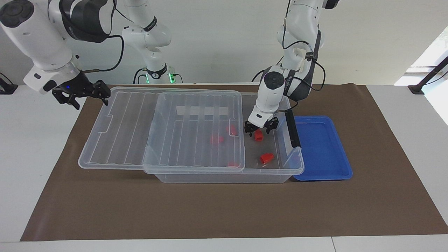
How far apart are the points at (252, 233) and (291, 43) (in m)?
0.758
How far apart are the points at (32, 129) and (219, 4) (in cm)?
132.0
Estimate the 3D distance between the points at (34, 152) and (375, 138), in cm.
160.1
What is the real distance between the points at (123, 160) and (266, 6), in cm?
137.8
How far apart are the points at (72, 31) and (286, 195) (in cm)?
88.3
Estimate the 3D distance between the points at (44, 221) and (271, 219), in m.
0.854
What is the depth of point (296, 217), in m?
0.830
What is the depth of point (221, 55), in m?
1.832
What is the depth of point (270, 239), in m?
0.782
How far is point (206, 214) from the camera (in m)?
0.835
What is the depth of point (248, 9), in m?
1.519
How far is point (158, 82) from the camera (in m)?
1.325
